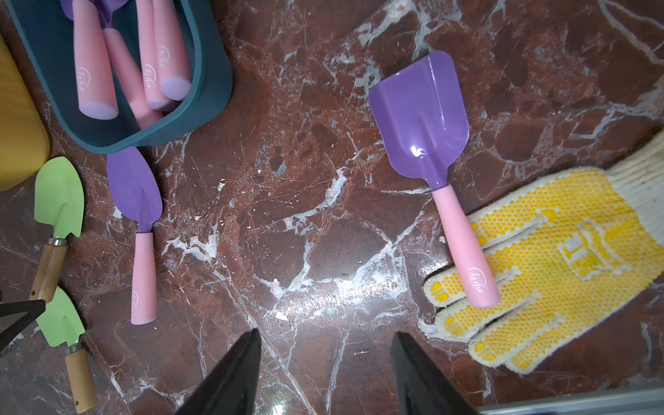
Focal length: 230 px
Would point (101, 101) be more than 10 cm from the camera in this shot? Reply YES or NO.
YES

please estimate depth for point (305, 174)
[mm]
245 mm

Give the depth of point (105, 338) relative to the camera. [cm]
35.3 cm

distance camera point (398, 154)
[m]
0.211 m

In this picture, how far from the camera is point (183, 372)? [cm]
33.1 cm

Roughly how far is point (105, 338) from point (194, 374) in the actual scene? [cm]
15.5 cm

